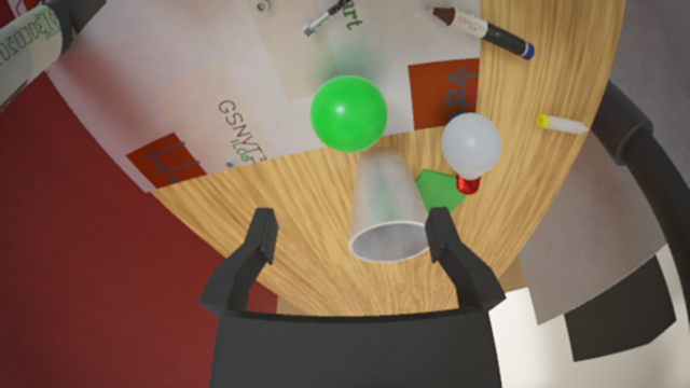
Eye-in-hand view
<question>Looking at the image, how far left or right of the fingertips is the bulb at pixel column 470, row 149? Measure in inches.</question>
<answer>Looks like 3.7 inches to the right.</answer>
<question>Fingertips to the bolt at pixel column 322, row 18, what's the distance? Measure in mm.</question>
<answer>129 millimetres from the fingertips.</answer>
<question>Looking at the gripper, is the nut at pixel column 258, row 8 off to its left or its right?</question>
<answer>The answer is left.</answer>
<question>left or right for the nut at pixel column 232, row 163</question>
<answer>Easy: left.</answer>
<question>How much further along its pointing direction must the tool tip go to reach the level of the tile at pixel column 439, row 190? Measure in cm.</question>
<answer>Still 12.1 centimetres.</answer>
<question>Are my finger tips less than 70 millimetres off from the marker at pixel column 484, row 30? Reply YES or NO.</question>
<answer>NO.</answer>
